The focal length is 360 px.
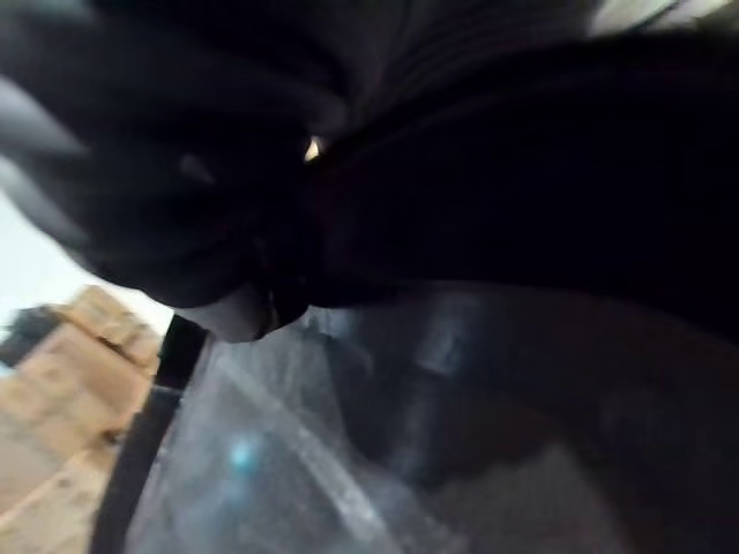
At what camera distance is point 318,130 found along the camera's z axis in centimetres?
7.3

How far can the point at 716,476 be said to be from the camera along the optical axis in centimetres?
6.6

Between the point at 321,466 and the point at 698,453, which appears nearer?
the point at 698,453

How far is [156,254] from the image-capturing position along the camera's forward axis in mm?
67

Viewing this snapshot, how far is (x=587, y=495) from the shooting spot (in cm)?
7.9

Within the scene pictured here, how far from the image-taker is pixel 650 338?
0.269ft

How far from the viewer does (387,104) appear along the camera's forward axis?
9.1 centimetres

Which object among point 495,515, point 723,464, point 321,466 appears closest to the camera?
point 723,464

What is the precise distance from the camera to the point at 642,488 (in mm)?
74

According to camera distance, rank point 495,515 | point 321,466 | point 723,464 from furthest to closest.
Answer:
point 321,466 > point 495,515 > point 723,464

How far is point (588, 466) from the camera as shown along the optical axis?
0.263 ft

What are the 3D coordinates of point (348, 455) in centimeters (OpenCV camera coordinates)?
(-0.1, 5.1, 11.6)

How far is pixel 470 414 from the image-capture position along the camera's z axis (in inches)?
3.74

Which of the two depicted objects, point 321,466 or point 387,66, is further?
point 321,466

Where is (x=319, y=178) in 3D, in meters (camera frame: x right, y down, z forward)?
(-0.008, -0.029, 0.092)

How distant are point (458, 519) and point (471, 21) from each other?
119 millimetres

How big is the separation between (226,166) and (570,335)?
8.8 centimetres

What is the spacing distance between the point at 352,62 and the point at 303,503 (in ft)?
0.434

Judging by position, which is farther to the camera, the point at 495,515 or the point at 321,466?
the point at 321,466

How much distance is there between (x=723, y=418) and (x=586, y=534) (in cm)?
3.6

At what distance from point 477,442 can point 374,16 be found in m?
0.096

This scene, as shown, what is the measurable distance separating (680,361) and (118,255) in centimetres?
11.4

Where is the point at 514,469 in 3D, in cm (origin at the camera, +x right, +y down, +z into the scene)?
(3.9, 4.2, 8.8)
